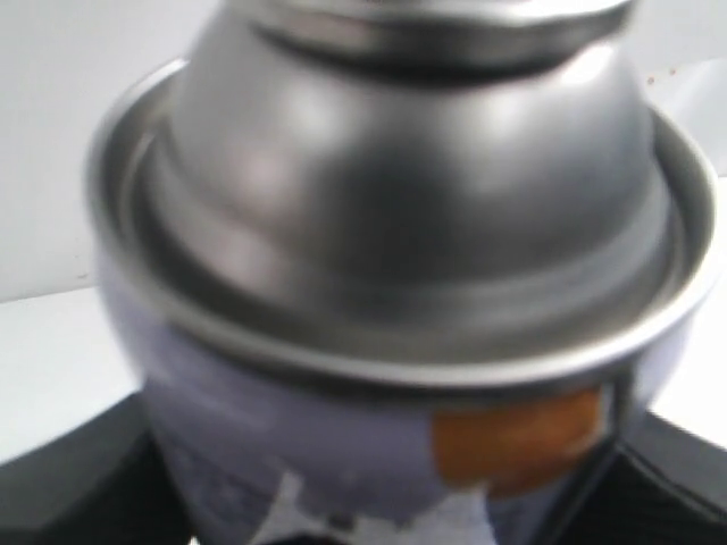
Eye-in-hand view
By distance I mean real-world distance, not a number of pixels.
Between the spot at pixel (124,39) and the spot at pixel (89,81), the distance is 3cm.
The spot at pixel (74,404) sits 32cm from the camera.
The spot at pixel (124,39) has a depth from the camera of 30cm.
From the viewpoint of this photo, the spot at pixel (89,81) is 31cm away.
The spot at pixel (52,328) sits 37cm from the camera.
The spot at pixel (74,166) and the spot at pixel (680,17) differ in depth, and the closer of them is the spot at pixel (74,166).
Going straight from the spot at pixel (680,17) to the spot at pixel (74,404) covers 48cm.
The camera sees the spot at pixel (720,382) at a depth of 37cm.
